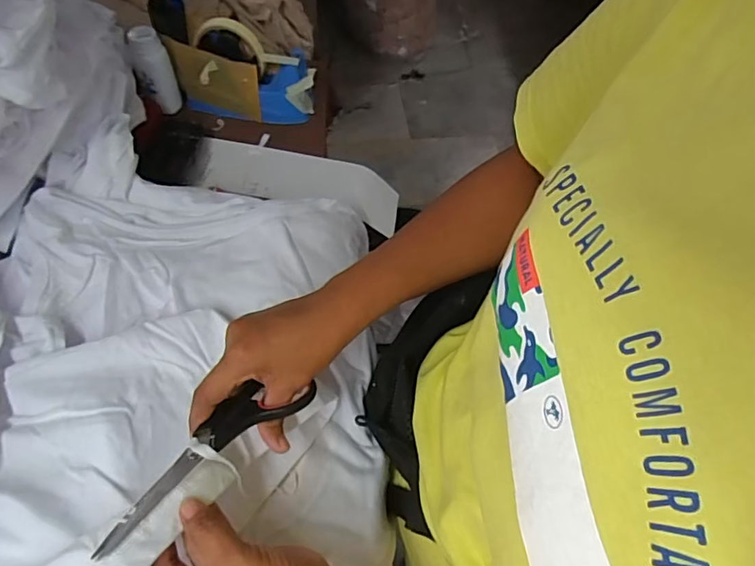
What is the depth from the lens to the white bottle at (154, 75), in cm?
62.7
